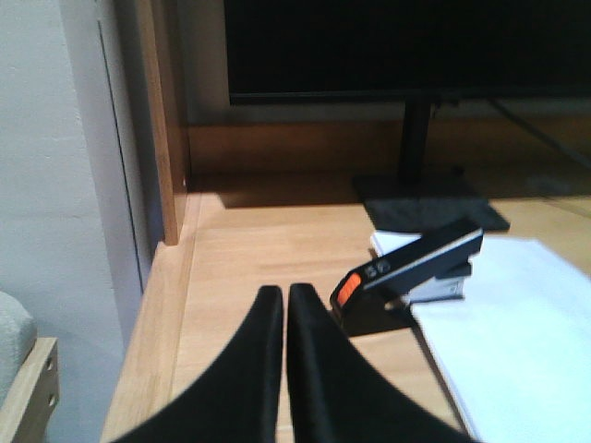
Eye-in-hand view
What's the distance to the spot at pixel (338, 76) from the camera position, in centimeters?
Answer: The depth is 54.2 centimeters.
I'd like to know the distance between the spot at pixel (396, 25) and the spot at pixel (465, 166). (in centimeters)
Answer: Best guess: 32.6 centimeters.
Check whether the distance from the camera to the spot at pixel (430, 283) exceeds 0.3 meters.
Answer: yes
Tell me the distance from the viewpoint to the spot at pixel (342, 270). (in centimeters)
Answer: Estimated at 48.3 centimeters.
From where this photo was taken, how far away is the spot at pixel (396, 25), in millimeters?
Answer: The camera is 521 millimeters from the spot at pixel (396, 25).
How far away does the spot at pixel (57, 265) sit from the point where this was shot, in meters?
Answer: Somewhere near 0.543 meters.
